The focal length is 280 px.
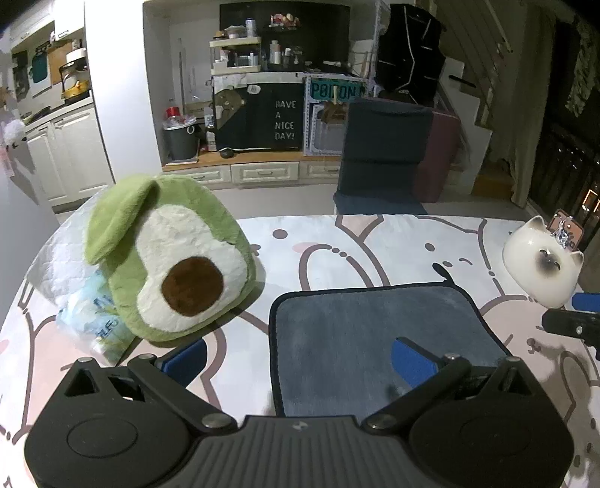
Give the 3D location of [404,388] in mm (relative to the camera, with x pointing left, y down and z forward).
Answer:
(-114, 122, 268)

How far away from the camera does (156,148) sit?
5.386 ft

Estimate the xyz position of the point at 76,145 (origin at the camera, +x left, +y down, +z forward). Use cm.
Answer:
(167.8, -97.3, 144.7)

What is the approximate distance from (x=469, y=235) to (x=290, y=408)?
1.572 feet

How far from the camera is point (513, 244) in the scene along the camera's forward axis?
41.0 centimetres

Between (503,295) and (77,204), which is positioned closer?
(503,295)

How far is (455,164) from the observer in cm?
197.4

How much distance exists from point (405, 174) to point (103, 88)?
1942 millimetres

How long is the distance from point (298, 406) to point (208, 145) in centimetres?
206.7

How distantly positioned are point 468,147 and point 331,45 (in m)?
1.372

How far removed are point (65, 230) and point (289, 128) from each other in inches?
72.22

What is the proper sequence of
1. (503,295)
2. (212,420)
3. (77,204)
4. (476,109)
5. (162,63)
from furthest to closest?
(77,204)
(476,109)
(162,63)
(503,295)
(212,420)

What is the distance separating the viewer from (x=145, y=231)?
25.3 centimetres

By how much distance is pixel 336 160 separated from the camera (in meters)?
1.900

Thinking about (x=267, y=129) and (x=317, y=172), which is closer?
(x=267, y=129)

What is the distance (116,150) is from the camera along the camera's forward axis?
1.569m

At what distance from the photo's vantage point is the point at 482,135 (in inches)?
69.37

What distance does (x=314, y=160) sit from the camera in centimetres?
189.0

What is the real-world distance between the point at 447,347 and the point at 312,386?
0.580 ft

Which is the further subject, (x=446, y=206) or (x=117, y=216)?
(x=446, y=206)

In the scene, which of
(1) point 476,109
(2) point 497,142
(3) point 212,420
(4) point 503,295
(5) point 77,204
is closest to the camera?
(3) point 212,420

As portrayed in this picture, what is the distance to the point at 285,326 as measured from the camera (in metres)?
0.326

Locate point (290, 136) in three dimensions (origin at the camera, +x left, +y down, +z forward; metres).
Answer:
(0.059, -0.977, 1.816)
